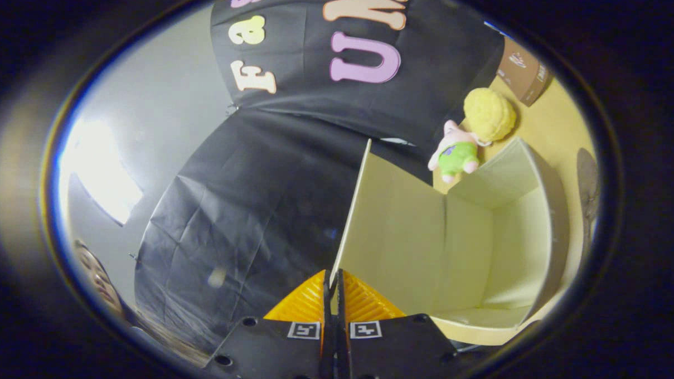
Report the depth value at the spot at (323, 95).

About 85.3 cm.

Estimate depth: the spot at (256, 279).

53.5 cm, roughly.

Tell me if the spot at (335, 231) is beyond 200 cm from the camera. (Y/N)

N

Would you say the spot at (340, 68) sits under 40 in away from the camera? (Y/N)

Y

